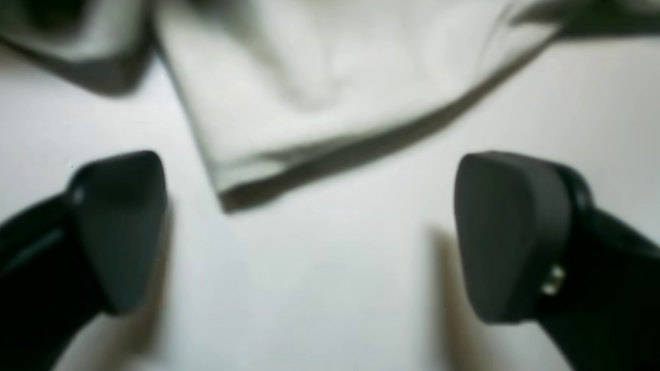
Could you estimate how far pixel (218,165) is from the camera?

Its depth is about 123 mm.

If I'm looking through this camera, how far away is the t-shirt near (307,88)?

Looks like 134 mm.

Estimate the camera's range to pixel (359,211).

Close to 138 mm.

